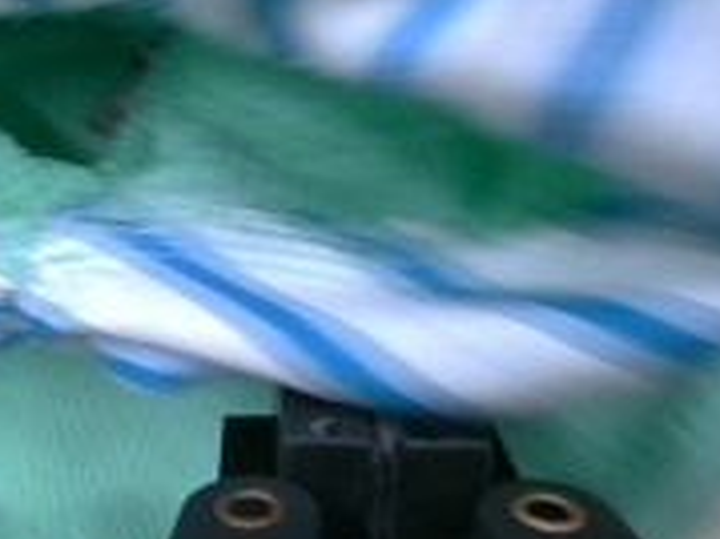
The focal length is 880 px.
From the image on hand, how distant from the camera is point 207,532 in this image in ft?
0.212

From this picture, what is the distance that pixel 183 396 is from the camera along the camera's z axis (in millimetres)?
113

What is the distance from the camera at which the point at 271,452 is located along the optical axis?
0.268 feet

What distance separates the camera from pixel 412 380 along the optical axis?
79 millimetres

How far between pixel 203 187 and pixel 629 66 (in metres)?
0.066

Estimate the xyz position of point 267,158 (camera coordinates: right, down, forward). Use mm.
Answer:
(-14, -16, 127)

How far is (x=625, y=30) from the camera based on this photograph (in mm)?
80

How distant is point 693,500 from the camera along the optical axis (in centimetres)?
12.0

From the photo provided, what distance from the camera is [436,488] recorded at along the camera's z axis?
74 millimetres

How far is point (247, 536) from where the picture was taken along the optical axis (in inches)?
2.53

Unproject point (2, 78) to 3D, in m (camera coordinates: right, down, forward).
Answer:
(-0.062, -0.033, 0.147)

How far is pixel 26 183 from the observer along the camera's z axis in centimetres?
13.3

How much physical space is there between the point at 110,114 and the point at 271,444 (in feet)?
0.262

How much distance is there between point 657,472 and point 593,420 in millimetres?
13

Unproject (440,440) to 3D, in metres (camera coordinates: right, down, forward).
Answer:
(0.007, 0.014, 0.074)
